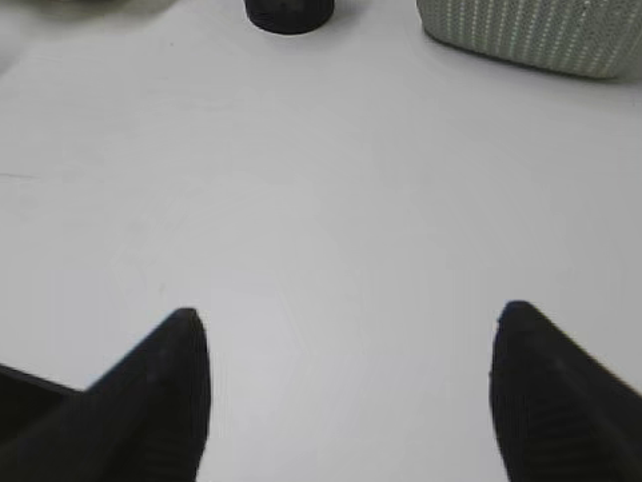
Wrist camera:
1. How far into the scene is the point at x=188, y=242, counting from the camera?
~40.5 centimeters.
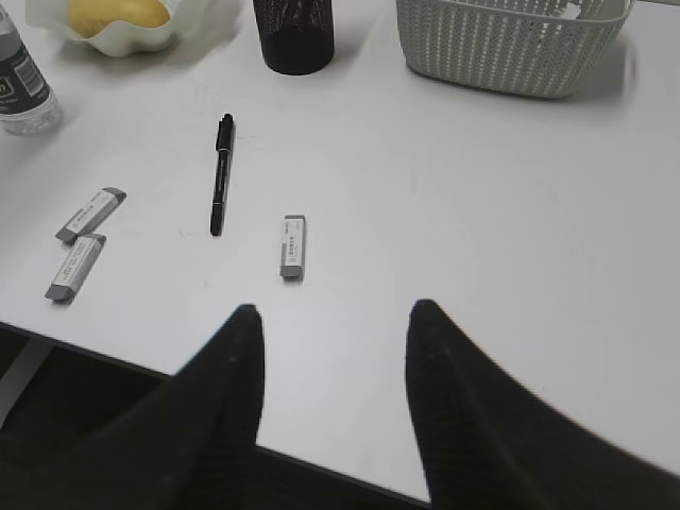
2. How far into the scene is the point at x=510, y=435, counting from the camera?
~7.0 centimeters.
